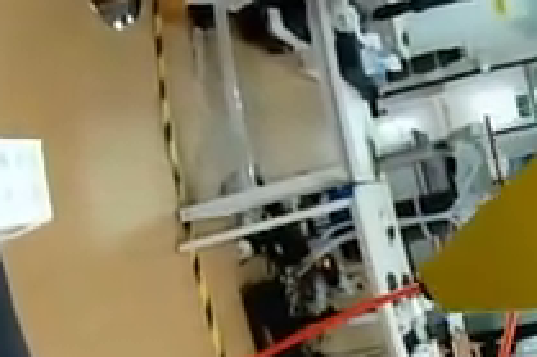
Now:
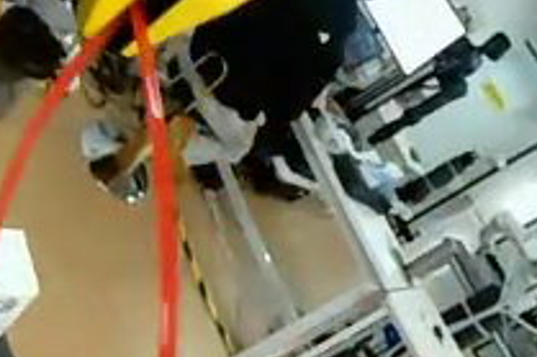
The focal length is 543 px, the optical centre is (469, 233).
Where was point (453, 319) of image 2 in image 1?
[401, 214]
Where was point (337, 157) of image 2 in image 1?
[341, 35]
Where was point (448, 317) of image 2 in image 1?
[398, 211]
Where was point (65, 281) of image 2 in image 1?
[35, 106]
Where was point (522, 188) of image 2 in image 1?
[494, 93]
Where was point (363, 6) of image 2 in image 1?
out of view
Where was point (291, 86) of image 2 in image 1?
out of view
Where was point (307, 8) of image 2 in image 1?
out of view
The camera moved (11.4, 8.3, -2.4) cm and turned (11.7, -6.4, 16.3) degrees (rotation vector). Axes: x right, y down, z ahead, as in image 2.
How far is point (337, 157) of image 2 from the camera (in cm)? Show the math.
Same point in image 1: (341, 35)
Lens distortion: too large to triangulate
Depth ≈ 191.6 cm
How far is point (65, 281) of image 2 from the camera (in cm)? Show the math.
Same point in image 1: (35, 106)
Lens distortion: too large to triangulate
Depth ≈ 130.9 cm
